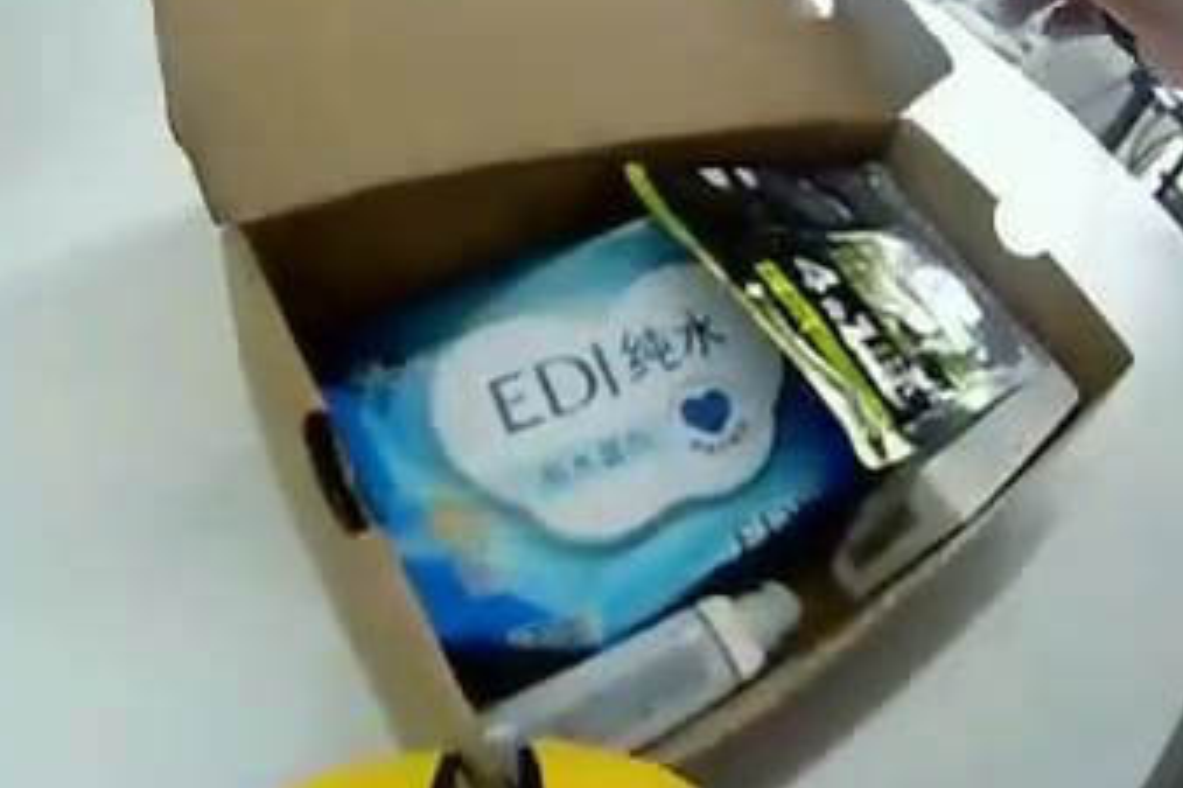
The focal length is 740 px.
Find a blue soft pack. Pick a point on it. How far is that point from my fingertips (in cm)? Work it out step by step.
Where the fingertips would meet: pixel (475, 706), depth: about 12.4 cm
Blue soft pack: pixel (575, 436), depth: about 21.0 cm
Forward = object depth - fingertip depth = 21.0 - 12.4 = 8.6 cm
Right of the fingertips: about 2.7 cm
Down from the fingertips: about -4.6 cm
Distance = sqrt(forward^2 + right^2 + down^2) = sqrt(8.6^2 + 2.7^2 + (-4.6)^2) = 10.1 cm
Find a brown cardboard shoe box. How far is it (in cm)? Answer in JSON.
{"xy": [435, 15], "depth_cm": 21.3}
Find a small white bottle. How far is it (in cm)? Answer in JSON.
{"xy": [652, 681], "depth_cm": 18.3}
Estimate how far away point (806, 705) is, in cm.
21.4
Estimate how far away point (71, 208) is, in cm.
29.5
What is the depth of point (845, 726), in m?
0.21
